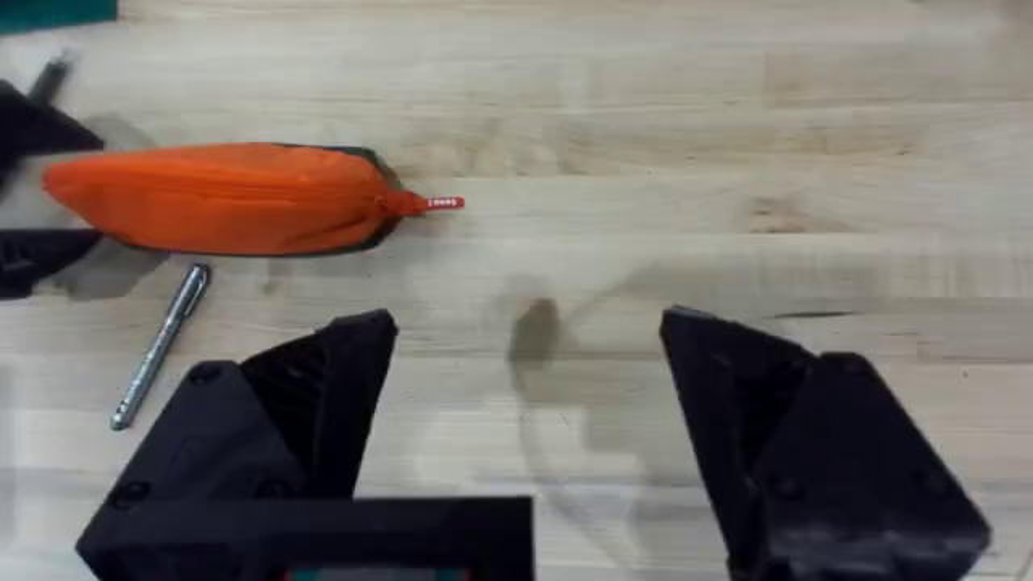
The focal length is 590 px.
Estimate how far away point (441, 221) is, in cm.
44.6
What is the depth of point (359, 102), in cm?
46.0
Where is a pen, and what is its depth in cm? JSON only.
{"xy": [158, 346], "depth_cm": 45.6}
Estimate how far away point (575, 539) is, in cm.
41.8
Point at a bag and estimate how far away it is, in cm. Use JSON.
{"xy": [226, 197], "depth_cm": 36.9}
